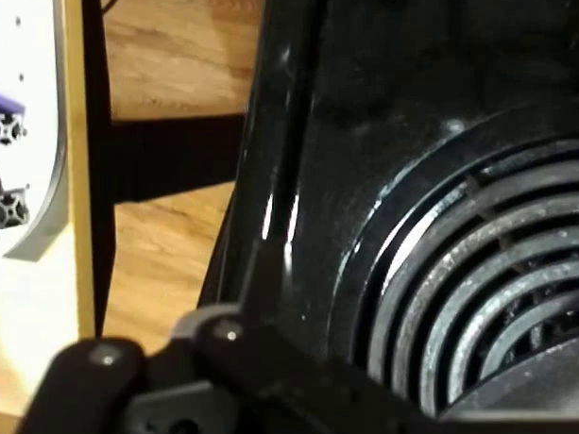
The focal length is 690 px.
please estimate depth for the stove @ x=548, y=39 Close to 24.2 cm.
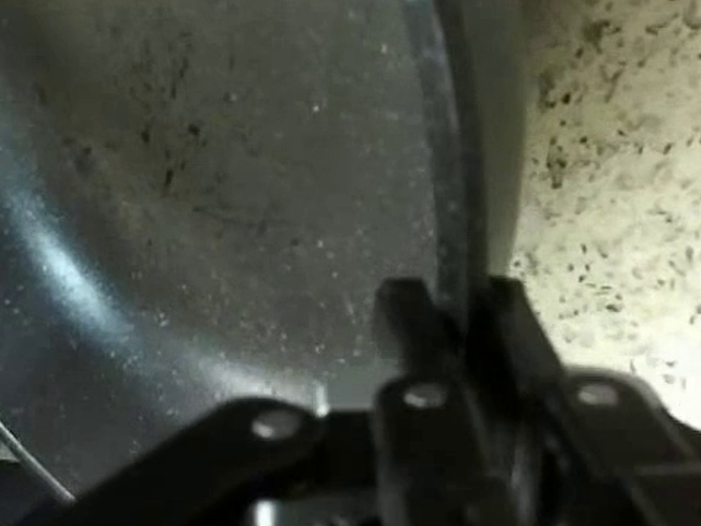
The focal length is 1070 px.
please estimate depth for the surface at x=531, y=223 Close to 31.4 cm.
